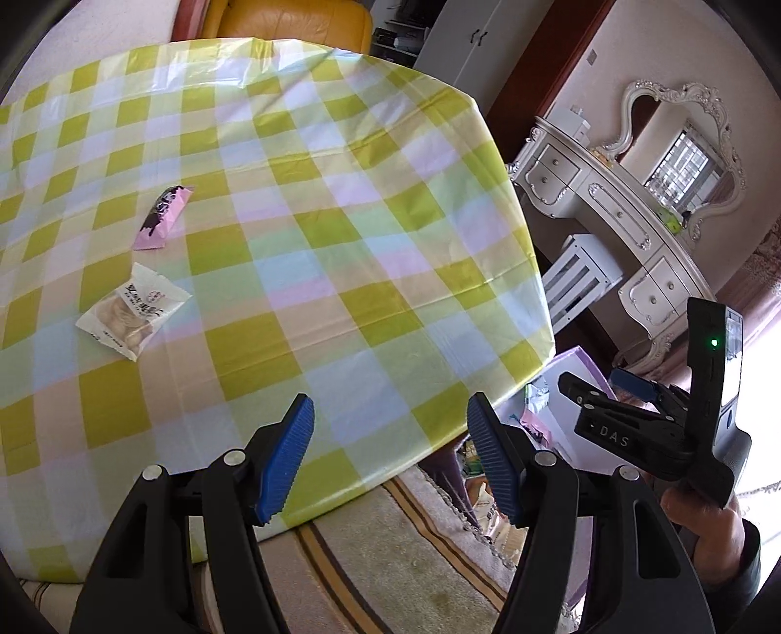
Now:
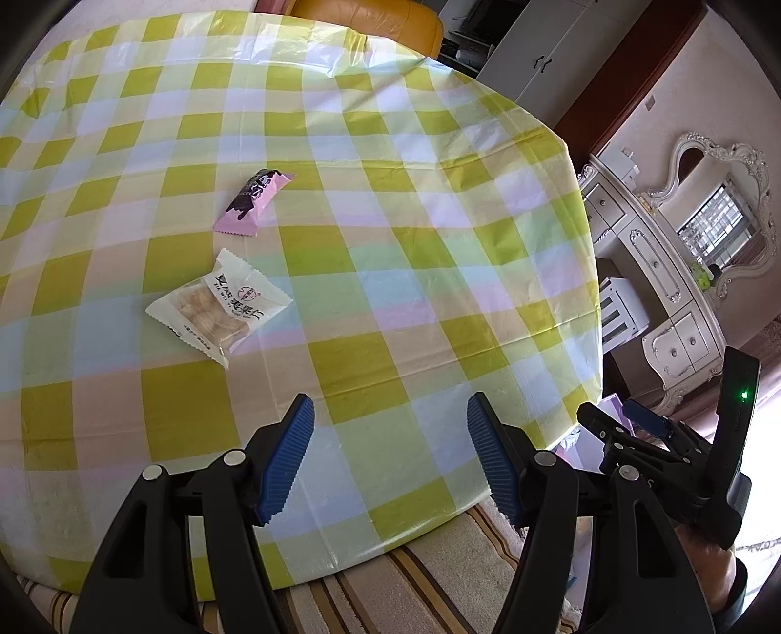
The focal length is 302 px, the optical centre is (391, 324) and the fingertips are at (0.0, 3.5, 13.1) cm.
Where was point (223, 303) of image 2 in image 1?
[132, 307]
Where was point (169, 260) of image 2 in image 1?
[98, 282]
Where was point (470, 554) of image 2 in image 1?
[379, 531]
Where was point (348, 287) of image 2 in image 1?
[244, 276]
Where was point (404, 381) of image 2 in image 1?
[296, 354]
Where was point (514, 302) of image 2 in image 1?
[432, 264]
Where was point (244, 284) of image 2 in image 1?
[152, 289]
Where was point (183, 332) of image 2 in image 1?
[102, 336]
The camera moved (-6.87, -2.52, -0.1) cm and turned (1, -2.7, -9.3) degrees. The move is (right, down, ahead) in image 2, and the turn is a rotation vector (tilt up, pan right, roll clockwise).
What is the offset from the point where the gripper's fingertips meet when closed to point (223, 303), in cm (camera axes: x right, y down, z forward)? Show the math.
Match in image 1: (132, 307)
Lens distortion: too large to triangulate
Depth by eye: about 16.3 cm
Right of the camera: about -10.2 cm
Down from the camera: about -1.3 cm
From the fingertips = (right, down, depth) - fingertips = (-10.2, -1.3, 16.3) - (0.0, 3.5, 13.1) = (-10.2, -4.8, 3.2) cm
If I closed now, would that point be between the fingertips? no
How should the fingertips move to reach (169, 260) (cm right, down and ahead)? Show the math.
Match in image 1: (98, 282)
Lens distortion: too large to triangulate
Depth by eye: about 17.5 cm
Right of the camera: about -16.4 cm
Down from the camera: about -4.8 cm
From the fingertips = (right, down, depth) - fingertips = (-16.4, -4.8, 17.5) - (0.0, 3.5, 13.1) = (-16.4, -8.3, 4.4) cm
If I closed now, would that point be between the fingertips? no
